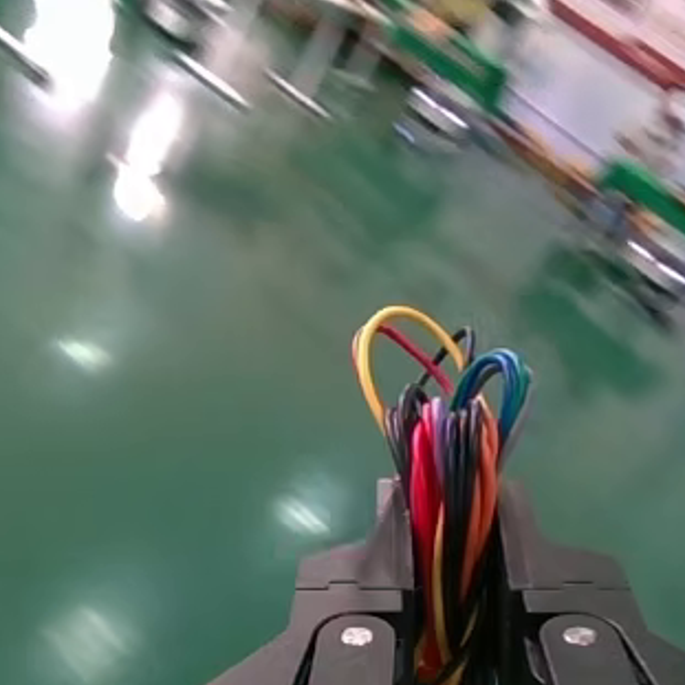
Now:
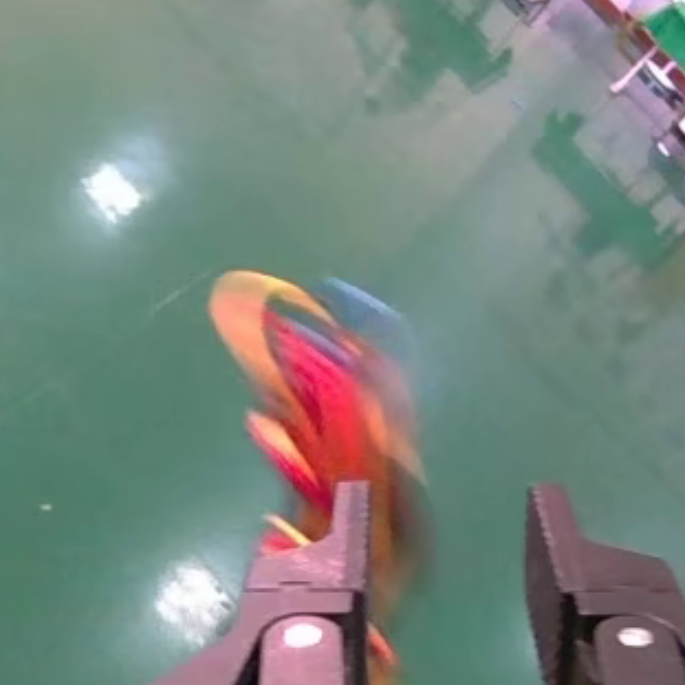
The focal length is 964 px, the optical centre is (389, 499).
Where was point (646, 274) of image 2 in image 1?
out of view
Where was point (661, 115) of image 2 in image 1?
out of view
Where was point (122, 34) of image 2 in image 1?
[321, 401]
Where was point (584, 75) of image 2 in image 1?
out of view
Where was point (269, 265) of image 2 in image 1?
hidden
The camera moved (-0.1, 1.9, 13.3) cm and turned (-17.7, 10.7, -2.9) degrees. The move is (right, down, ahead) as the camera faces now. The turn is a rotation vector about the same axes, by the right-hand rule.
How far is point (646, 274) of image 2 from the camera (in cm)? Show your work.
In image 1: out of view, so can't triangulate
Depth by eye ≈ 373.6 cm
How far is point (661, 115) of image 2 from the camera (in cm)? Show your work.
In image 1: out of view, so can't triangulate
Depth by eye ≈ 511.1 cm
